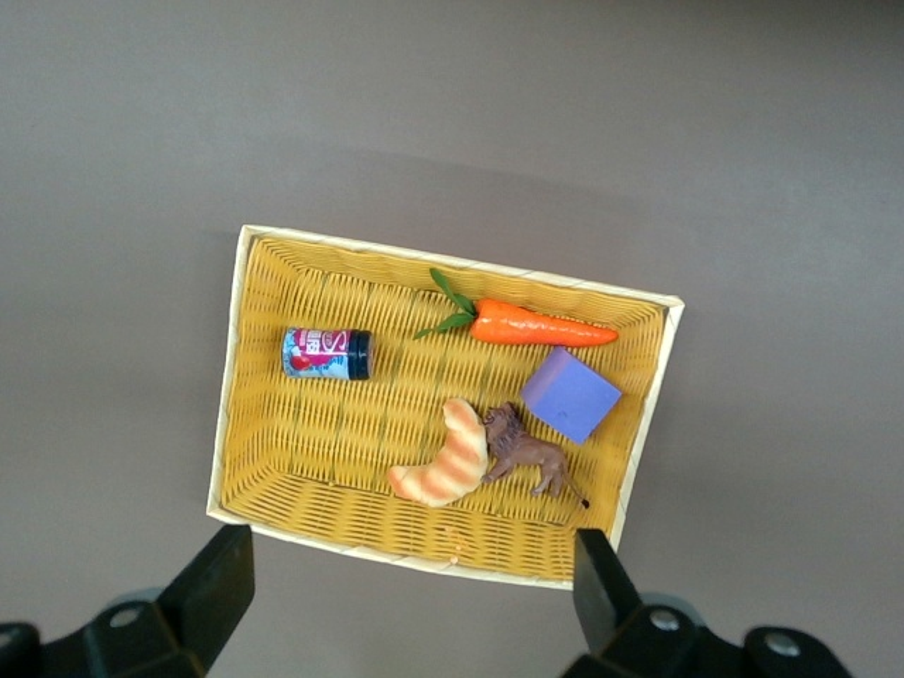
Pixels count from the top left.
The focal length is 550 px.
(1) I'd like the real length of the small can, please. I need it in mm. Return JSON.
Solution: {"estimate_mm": 81}
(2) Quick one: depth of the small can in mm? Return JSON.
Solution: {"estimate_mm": 496}
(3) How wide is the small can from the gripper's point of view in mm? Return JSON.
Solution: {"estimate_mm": 42}
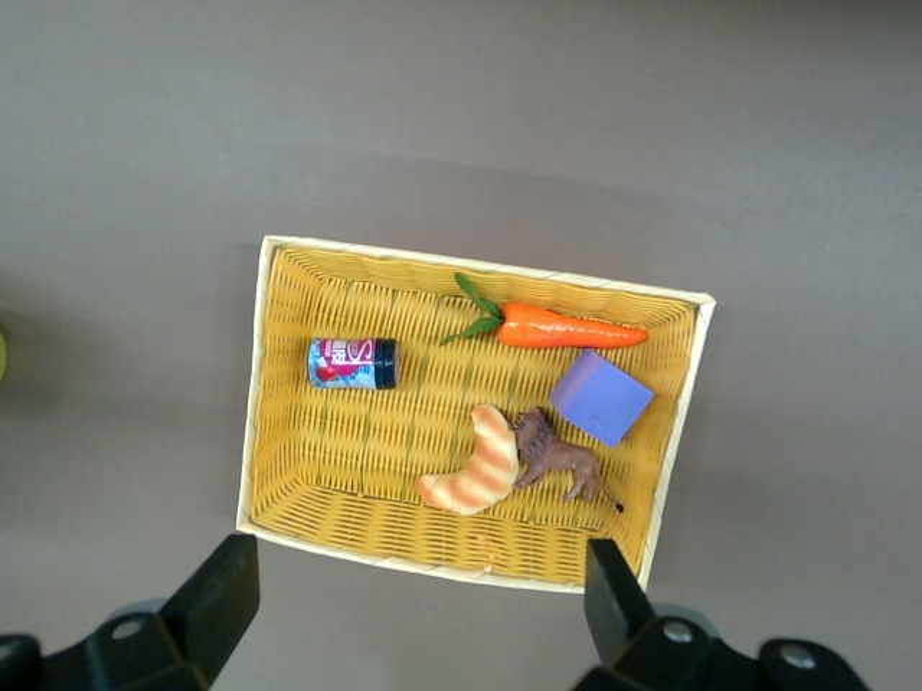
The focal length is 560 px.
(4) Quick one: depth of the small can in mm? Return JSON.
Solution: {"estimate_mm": 502}
